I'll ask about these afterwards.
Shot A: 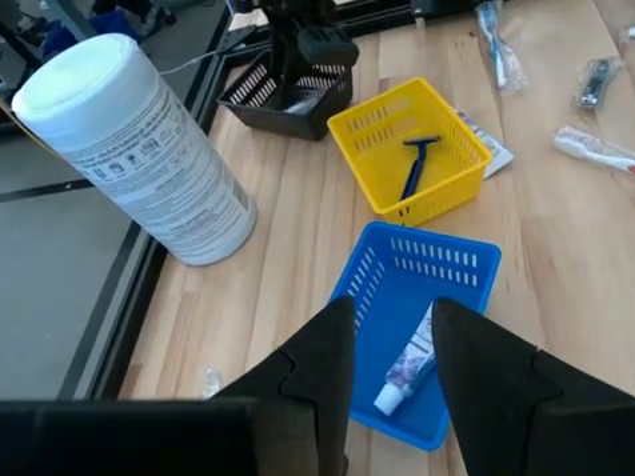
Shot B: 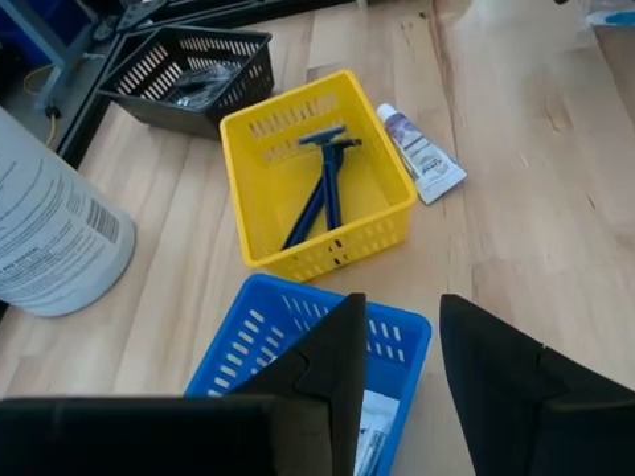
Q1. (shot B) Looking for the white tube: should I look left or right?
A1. right

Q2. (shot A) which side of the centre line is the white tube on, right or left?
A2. left

